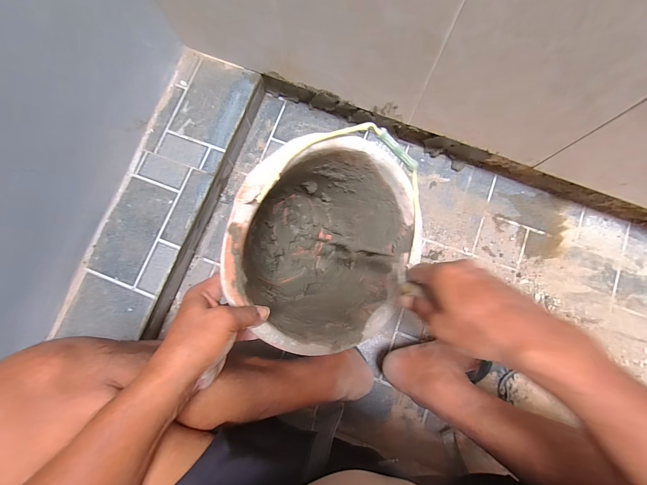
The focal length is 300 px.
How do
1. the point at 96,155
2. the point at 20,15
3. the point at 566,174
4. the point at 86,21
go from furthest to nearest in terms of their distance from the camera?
the point at 566,174 > the point at 96,155 > the point at 86,21 > the point at 20,15

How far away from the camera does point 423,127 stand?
58.7 cm

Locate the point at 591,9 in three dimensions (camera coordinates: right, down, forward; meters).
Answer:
(0.271, -0.236, 0.305)

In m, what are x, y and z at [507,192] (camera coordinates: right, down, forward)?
(0.403, -0.110, 0.660)

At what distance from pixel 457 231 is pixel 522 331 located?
447 millimetres

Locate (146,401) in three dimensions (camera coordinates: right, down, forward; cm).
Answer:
(-15.1, 13.6, 25.7)

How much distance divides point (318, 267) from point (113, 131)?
45.5cm

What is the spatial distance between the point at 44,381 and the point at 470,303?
0.40 meters

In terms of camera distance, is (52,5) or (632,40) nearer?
(632,40)

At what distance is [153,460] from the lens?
0.29 metres

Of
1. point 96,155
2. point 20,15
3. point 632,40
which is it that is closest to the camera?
point 632,40

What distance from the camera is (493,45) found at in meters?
0.39

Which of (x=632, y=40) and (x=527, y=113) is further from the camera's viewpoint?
(x=527, y=113)

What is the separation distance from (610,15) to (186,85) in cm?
68.1

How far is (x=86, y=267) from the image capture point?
22.78 inches

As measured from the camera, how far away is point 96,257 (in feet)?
1.91

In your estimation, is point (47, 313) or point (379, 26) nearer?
point (379, 26)

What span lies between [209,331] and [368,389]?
354 millimetres

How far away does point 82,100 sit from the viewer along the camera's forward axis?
1.514ft

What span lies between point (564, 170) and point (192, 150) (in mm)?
717

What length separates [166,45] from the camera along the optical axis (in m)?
0.61

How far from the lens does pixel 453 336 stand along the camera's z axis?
10.61 inches

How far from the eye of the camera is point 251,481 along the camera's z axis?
0.33 metres
